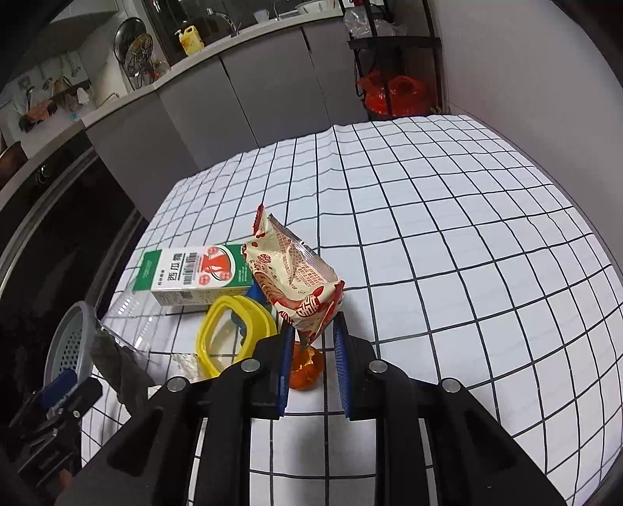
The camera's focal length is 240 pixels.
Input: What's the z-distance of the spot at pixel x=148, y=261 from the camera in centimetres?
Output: 20.0
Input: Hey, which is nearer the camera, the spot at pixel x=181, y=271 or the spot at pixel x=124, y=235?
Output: spot at pixel x=181, y=271
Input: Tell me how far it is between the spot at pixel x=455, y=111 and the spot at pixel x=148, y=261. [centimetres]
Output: 80.3
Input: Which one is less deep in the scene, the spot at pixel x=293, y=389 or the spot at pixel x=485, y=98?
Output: spot at pixel x=293, y=389
